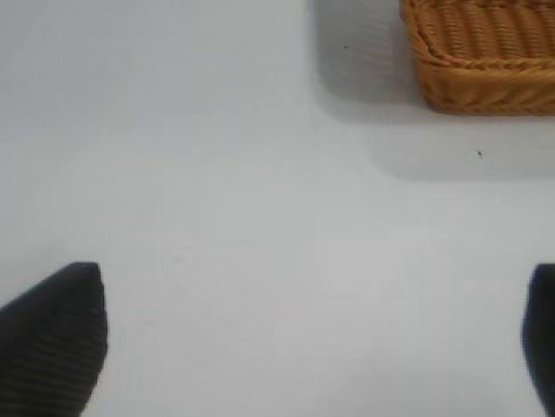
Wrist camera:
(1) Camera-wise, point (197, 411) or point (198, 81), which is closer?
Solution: point (197, 411)
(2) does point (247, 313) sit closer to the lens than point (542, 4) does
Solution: yes
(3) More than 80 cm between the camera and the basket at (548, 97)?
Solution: no
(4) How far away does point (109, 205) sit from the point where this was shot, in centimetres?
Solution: 38.6 cm
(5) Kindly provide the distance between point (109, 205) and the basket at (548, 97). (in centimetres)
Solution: 29.6 cm
